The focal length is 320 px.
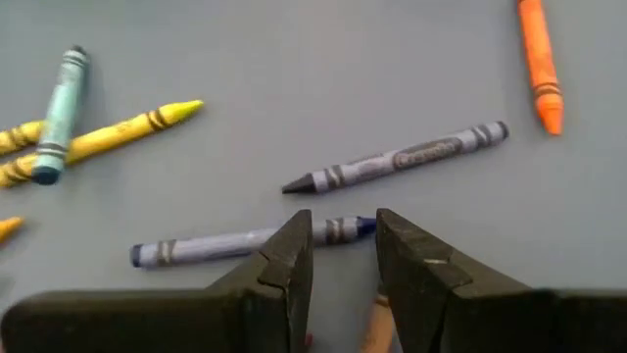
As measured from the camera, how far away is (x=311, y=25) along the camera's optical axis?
16.9 centimetres

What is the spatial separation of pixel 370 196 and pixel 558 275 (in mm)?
67

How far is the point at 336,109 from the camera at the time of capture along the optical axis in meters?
0.143

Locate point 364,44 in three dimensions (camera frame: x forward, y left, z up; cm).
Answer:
(16.0, -2.6, 6.6)

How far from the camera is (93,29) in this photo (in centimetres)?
17.9

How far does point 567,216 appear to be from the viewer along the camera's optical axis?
0.114 metres

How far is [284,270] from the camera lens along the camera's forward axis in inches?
2.61

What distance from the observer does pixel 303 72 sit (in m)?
0.154

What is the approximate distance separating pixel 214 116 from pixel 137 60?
0.060 meters

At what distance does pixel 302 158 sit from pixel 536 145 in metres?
0.095

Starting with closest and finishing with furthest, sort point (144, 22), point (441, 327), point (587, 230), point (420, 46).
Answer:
point (441, 327)
point (587, 230)
point (420, 46)
point (144, 22)

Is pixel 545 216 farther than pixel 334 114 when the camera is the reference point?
No

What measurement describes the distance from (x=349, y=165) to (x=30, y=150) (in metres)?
0.143

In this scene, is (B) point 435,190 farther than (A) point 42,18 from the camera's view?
No

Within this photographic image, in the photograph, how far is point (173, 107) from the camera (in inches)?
5.56

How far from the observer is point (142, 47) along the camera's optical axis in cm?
17.0

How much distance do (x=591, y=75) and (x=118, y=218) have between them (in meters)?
0.212

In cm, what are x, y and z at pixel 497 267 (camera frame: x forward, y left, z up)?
(10.8, -6.3, -3.1)

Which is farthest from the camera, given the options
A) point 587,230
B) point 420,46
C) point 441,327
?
point 420,46

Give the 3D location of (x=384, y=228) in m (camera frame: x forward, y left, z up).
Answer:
(0.093, -0.021, -0.016)

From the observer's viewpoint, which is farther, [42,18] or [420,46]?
[42,18]

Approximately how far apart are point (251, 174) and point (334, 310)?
6.1 cm

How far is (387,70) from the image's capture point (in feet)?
0.497
